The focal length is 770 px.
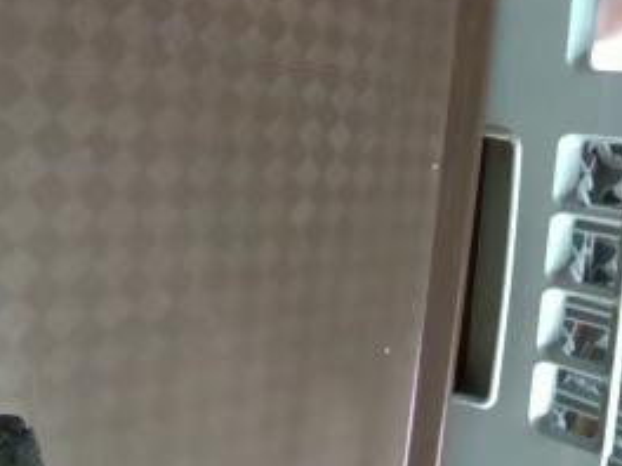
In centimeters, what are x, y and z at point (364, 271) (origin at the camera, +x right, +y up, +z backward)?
(2.7, -1.9, -38.4)

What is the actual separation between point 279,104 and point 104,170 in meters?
0.083

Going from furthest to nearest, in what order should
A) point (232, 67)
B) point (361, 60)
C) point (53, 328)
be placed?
1. point (361, 60)
2. point (232, 67)
3. point (53, 328)

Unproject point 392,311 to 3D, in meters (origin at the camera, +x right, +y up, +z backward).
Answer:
(0.043, -0.041, -0.402)

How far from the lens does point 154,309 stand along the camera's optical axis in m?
0.312

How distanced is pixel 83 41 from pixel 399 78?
0.530ft

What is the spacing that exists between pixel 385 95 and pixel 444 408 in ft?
0.585

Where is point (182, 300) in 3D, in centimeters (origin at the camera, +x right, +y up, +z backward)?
(-5.1, -2.7, -31.9)

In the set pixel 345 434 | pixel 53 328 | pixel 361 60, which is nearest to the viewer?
pixel 53 328

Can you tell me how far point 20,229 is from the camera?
272 millimetres

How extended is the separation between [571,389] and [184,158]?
0.230 m

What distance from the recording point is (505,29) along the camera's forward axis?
39.5cm

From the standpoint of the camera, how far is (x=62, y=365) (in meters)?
0.291

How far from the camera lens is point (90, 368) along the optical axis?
29.8 centimetres

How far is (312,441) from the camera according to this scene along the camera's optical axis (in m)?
0.381

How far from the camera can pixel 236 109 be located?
31.9cm

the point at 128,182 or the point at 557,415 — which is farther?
the point at 557,415

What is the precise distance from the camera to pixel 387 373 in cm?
40.7

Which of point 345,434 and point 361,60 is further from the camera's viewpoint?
point 345,434

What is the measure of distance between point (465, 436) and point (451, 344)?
0.054 metres

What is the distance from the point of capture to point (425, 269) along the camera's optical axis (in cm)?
41.3

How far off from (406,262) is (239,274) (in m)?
0.105
